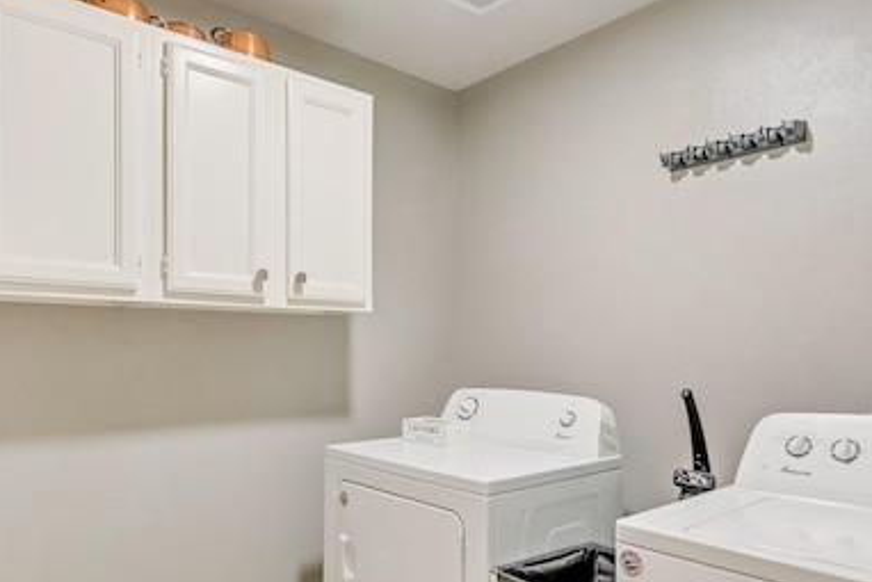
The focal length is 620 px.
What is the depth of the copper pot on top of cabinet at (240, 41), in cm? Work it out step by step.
Endpoints: (210, 31), (269, 50)
Actual size ≈ 19.5 cm
Apparent size = √((269 - 210)² + (50 - 31)²) = 62 px
Distance = focal length × actual size / apparent size = 620 × 19.5 / 62 = 195.0 cm
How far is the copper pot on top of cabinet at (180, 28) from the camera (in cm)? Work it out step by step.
Endpoints: (153, 18), (208, 36)
Actual size ≈ 17.6 cm
Apparent size = √((208 - 153)² + (36 - 18)²) = 58 px
Distance = focal length × actual size / apparent size = 620 × 17.6 / 58 = 188.1 cm
